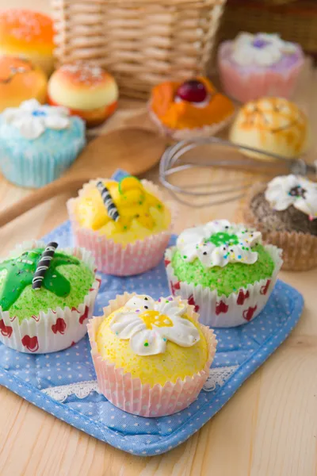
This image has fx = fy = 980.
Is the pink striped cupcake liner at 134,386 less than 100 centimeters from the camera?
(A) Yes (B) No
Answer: A
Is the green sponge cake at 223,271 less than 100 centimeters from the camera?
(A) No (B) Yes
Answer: B
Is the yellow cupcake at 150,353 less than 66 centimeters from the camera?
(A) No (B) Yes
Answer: B
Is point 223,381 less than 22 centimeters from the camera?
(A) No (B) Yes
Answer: A
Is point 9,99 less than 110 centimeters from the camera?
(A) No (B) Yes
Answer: B
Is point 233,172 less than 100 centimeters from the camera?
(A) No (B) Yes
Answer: B
